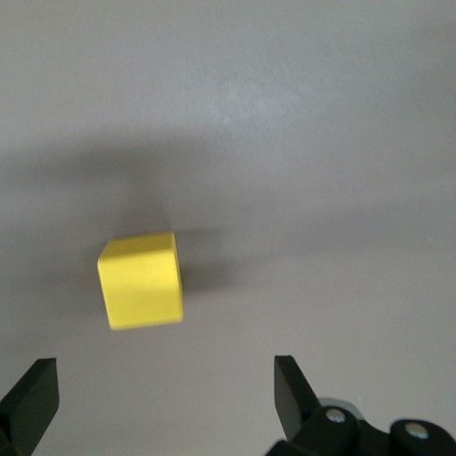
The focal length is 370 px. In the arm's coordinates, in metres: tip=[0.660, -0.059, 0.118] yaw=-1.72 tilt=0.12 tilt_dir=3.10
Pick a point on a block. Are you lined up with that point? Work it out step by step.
Block: pixel (142, 279)
Where the gripper would land: (171, 294)
Offset right in the picture ≈ -0.019 m
Offset up in the picture ≈ 0.010 m
Picture right, in the arm's axes = (cos(yaw), sin(yaw)) = (cos(-1.72), sin(-1.72)) = (-0.149, -0.989)
Picture up, in the arm's axes = (-sin(yaw), cos(yaw)) = (0.989, -0.149)
Move = offset right · picture right + offset up · picture up = -0.019 · (-0.149, -0.989) + 0.010 · (0.989, -0.149) = (0.013, 0.017) m
Target = tip + move = (0.660, -0.059) + (0.013, 0.017) = (0.673, -0.042) m
Distance to move = √(0.013² + 0.017²) = 0.021 m
Lined up (within 0.02 m)? 0.021 ≥ 0.02, so no
